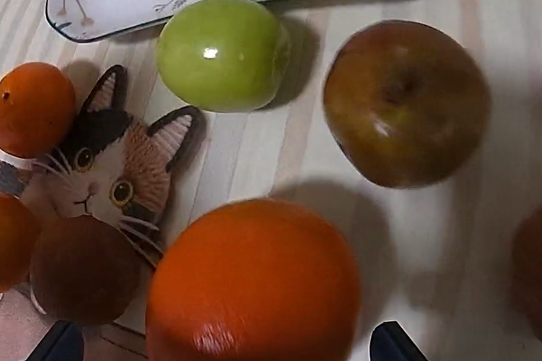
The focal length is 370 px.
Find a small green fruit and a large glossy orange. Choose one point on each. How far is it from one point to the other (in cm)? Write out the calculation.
Small green fruit: pixel (223, 51), depth ~ 12.7 cm
Large glossy orange: pixel (252, 307), depth ~ 9.6 cm
Difference across the image ~ 8.7 cm
Depth difference = 12.7 - 9.6 = 3.1 cm
Straight-line distance = sqrt(difference across the image**2 + depth difference**2) = sqrt(8.7**2 + 3.1**2) = 9.2 cm
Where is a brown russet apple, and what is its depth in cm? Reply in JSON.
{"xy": [406, 99], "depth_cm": 9.6}
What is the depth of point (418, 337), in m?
0.132
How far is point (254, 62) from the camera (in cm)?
12.7
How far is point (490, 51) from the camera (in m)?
0.129
